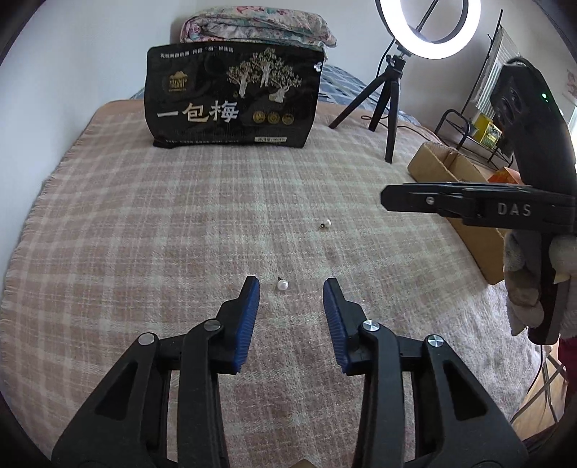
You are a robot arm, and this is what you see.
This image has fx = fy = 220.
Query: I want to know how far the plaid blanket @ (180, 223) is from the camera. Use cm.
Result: 19.4cm
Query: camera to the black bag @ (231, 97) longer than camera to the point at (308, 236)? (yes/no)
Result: yes
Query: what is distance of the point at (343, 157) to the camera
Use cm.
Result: 33.0cm
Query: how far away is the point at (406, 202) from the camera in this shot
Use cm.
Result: 13.4cm
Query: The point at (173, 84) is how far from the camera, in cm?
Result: 21.2cm
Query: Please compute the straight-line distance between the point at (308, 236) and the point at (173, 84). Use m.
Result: 0.254m
